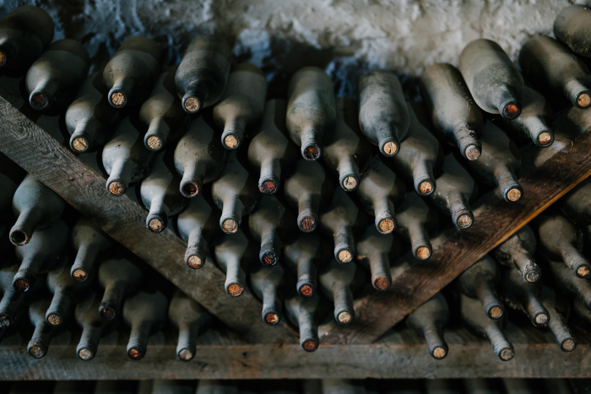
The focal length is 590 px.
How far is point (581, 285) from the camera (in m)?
1.026
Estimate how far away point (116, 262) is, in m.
1.075
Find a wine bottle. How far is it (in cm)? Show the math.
Location: (452, 108)
Opposite edges: (432, 65), (475, 159)
Size in the image = √((475 - 432)² + (159 - 65)²) = 103 px
Real size ≈ 17.5 cm
Depth = focal length · real size / size in the image = 590 · 17.5 / 103 = 100.2 cm
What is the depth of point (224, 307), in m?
1.054
